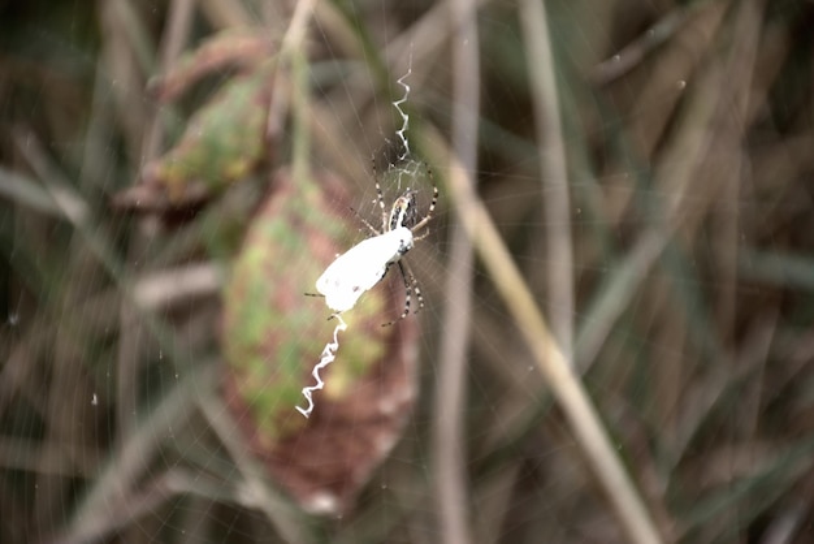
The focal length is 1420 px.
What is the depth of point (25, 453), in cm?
24.1
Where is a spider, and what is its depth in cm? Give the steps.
Pixel: (379, 254)
Endpoints: (332, 315), (436, 185)
Size in pixels = √((436 - 332)² + (315 - 185)²) = 166 px
Real size ≈ 2.5 cm
Depth = focal length · real size / size in pixels = 1420 · 2.5 / 166 = 21.4 cm
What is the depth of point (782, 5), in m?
0.230
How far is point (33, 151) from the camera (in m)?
0.234
